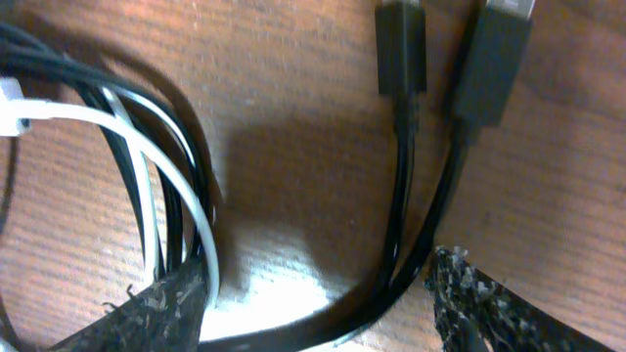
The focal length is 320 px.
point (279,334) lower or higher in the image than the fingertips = lower
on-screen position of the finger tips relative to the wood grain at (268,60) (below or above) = below
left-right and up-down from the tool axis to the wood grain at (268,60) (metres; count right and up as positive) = (-0.012, 0.063)
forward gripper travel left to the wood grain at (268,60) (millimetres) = 23
